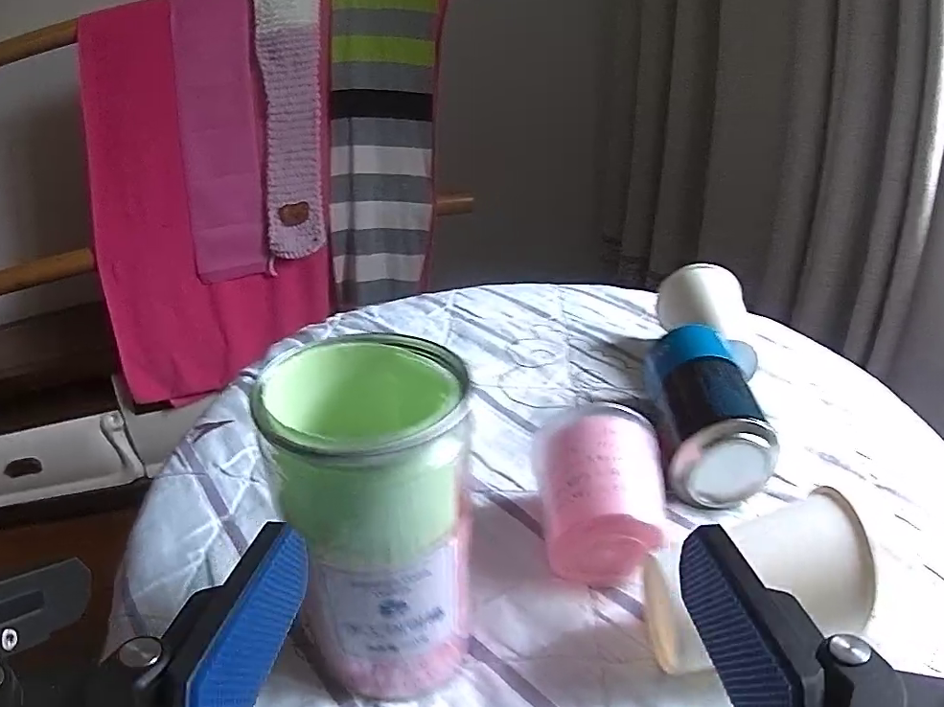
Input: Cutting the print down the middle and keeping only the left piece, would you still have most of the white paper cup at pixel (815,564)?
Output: no
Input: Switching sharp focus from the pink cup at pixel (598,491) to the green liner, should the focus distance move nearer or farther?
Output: nearer
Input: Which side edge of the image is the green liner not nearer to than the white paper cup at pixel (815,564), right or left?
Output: right
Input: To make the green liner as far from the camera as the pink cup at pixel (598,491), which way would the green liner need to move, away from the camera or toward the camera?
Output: away from the camera
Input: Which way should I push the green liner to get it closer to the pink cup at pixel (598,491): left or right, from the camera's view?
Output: right
